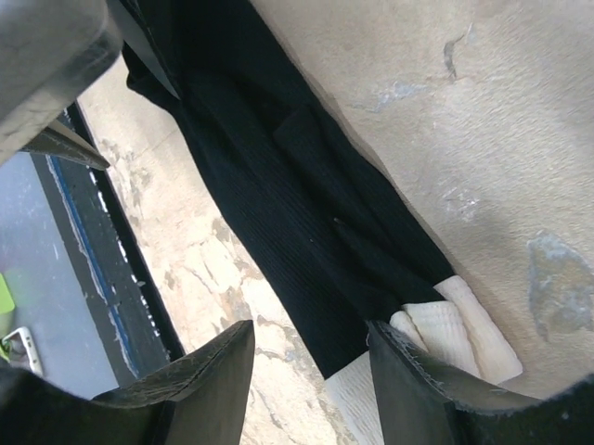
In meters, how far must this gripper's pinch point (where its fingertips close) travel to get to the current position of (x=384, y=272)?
0.035

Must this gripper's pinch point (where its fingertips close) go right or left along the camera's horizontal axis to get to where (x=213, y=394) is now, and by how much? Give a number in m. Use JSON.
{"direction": "left", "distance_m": 0.021}

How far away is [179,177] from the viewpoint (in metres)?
0.253

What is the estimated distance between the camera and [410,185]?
0.145m

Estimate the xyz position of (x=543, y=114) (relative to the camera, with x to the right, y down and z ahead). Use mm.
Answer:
(70, -31, 111)

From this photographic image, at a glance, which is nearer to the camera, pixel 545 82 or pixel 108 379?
pixel 545 82

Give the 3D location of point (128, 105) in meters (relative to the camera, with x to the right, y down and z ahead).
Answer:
(-0.115, -0.080, 0.281)

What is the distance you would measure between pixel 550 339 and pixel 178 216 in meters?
0.214

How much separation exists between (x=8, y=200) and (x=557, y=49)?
61.7 centimetres

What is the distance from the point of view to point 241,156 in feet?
0.615

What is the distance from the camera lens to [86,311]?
15.92 inches

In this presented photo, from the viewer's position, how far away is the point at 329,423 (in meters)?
0.200

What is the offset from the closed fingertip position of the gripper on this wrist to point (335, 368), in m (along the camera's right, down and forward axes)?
(0.013, 0.027, 0.031)

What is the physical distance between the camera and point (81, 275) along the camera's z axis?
0.392 m

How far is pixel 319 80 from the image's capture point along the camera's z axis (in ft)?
0.536

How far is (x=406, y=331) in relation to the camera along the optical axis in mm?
139

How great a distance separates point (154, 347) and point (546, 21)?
0.318m

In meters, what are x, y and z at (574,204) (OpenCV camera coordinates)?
(0.079, -0.005, 0.110)

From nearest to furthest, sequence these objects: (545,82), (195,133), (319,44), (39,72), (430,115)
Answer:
1. (39,72)
2. (545,82)
3. (430,115)
4. (319,44)
5. (195,133)

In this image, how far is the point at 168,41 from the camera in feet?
0.568

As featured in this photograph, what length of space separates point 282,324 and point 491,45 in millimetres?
155

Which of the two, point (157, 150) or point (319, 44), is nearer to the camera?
point (319, 44)

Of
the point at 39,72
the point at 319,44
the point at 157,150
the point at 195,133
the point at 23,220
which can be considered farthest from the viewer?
the point at 23,220

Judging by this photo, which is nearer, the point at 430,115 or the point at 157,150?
the point at 430,115

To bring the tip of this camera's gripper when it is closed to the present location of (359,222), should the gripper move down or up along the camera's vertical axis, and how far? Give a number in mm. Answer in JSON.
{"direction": "up", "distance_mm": 38}

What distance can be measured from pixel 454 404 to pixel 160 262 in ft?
0.857
